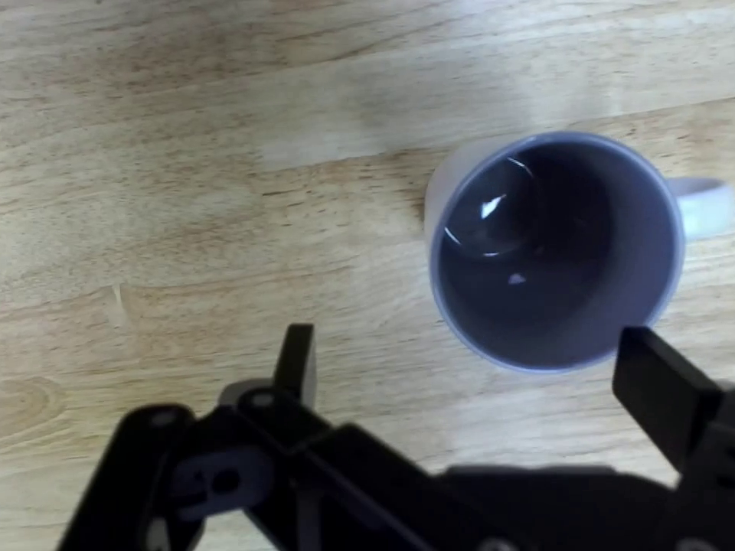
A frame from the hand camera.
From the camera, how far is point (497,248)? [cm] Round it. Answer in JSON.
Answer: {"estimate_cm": 31}
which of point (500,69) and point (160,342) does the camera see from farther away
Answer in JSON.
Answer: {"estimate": "point (160,342)"}
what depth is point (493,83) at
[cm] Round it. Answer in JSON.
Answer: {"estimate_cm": 29}
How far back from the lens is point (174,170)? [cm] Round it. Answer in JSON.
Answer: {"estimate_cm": 31}
